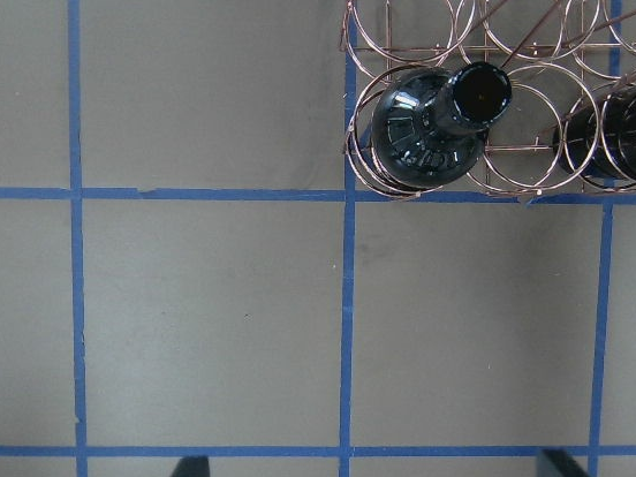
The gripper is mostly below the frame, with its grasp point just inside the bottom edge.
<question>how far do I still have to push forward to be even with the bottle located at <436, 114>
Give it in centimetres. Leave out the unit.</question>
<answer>11.1</answer>
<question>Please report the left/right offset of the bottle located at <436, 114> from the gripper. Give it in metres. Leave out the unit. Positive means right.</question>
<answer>+0.039</answer>
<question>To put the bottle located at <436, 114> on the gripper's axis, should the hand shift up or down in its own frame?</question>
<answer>up</answer>
